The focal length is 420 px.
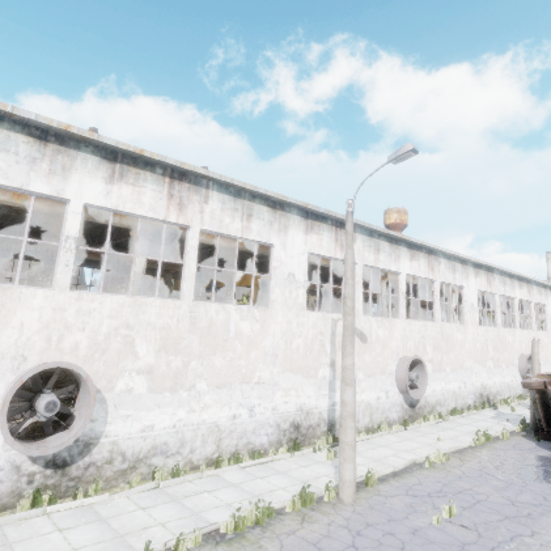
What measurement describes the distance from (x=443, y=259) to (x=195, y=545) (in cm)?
2296

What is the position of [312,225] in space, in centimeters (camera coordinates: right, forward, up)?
(168, 1914, 235)

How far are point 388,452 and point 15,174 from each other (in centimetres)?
1675

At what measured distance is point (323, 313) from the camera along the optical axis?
763 inches

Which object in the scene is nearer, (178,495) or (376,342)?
(178,495)

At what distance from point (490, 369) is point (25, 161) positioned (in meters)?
31.6

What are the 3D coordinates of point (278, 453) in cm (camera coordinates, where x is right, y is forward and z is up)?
(9, 1701, -667)

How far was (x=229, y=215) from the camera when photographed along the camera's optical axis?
52.3 ft

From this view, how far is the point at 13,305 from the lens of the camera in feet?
36.3

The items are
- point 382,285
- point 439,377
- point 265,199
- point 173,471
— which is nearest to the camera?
point 173,471

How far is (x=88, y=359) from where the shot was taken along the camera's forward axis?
12346 mm

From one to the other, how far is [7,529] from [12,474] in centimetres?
130

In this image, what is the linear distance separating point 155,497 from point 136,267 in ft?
25.8

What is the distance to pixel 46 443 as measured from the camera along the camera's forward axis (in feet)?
37.4

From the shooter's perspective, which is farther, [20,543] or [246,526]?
[246,526]

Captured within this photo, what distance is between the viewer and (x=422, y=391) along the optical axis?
23.5 m

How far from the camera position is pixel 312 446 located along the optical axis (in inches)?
715

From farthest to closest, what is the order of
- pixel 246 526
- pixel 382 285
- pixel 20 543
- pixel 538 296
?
pixel 538 296, pixel 382 285, pixel 246 526, pixel 20 543

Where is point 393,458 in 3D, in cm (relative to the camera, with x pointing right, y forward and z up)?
(453, 1726, -694)

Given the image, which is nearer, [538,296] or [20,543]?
[20,543]

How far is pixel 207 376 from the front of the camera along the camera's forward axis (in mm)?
15067

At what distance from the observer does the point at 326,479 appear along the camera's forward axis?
14.5 meters

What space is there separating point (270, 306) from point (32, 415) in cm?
884
